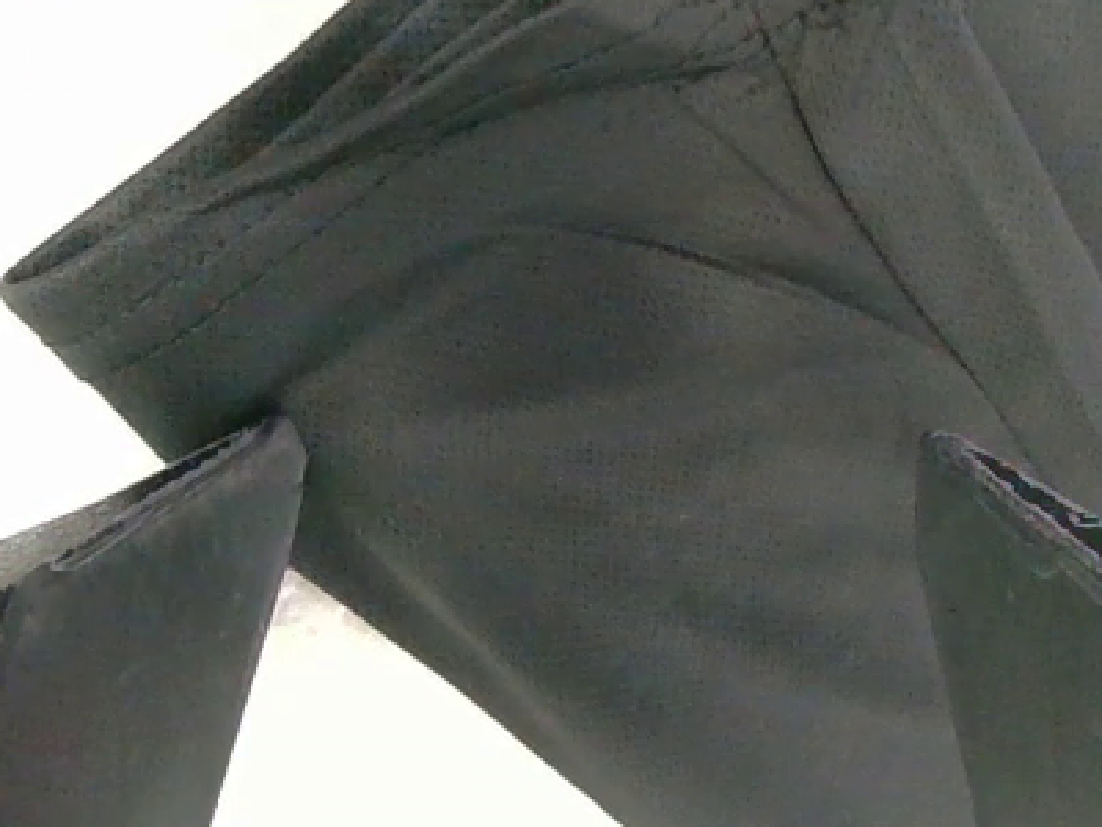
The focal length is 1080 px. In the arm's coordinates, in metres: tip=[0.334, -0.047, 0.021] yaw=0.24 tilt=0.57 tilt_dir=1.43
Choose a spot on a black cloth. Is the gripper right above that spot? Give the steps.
Black cloth: at (998, 53)
Where the gripper would land: (584, 414)
Gap right in the picture ≈ 0.059 m
Gap up in the picture ≈ 0.051 m
Picture right, in the arm's axes = (cos(yaw), sin(yaw)) = (cos(0.24), sin(0.24)) = (0.971, 0.238)
Picture up, in the arm's axes = (-sin(yaw), cos(yaw)) = (-0.238, 0.971)
Move = gap right × picture right + gap up × picture up = 0.059 × (0.971, 0.238) + 0.051 × (-0.238, 0.971) = (0.045, 0.064) m
Goal = tip + move = (0.334, -0.047) + (0.045, 0.064) = (0.379, 0.017) m
Length of the move = √(0.045² + 0.064²) = 0.078 m
Lined up (within 0.02 m)? 0.078 ≥ 0.02, so no
